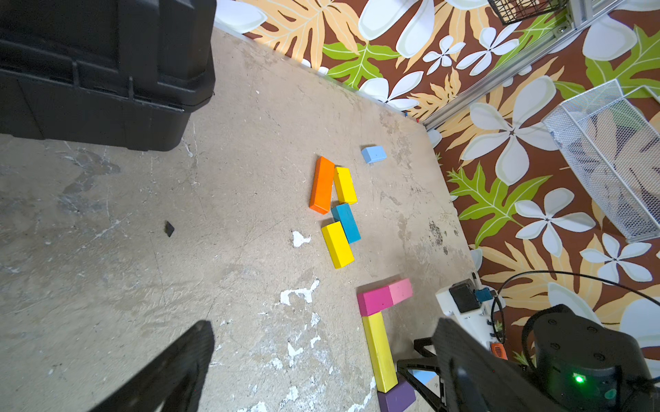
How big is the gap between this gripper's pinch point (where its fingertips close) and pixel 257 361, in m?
0.193

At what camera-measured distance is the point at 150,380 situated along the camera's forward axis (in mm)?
65

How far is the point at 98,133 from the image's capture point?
7.97 inches

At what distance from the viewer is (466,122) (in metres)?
0.737

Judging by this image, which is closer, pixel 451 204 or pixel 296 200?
pixel 296 200

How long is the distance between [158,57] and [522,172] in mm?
785

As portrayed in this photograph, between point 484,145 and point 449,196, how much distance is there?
0.605ft

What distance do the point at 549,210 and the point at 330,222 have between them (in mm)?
585

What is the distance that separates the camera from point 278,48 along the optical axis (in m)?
0.459

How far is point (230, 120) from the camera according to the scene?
31.9 centimetres

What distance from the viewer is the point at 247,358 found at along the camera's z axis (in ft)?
0.772

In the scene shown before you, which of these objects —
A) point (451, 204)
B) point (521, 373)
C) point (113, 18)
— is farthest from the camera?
point (451, 204)

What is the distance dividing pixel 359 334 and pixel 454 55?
2.096 ft

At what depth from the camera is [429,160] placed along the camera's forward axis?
67.6 cm

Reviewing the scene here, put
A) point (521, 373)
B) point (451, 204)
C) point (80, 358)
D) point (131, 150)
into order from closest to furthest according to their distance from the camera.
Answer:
point (80, 358) < point (131, 150) < point (521, 373) < point (451, 204)

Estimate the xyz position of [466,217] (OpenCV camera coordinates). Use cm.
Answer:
(43.4, 4.3, 72.4)

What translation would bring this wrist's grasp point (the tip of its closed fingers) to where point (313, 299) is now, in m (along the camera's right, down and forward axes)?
(-0.019, 0.068, 0.207)

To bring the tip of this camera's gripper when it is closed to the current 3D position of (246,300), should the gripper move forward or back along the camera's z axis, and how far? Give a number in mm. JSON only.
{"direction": "forward", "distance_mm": 158}

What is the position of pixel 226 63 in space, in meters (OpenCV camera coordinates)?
(-0.153, -0.198, 0.349)

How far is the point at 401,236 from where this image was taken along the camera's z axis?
18.37 inches

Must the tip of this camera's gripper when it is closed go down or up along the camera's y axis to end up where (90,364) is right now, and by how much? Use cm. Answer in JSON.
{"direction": "down", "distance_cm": 6.3}

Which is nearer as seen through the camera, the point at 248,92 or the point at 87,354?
the point at 87,354

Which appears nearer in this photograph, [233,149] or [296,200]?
[233,149]

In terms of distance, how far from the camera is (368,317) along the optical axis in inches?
13.02

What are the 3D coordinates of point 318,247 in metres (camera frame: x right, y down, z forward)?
(-0.014, 0.061, 0.335)

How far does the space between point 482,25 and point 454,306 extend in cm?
57.0

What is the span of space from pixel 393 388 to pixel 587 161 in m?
0.540
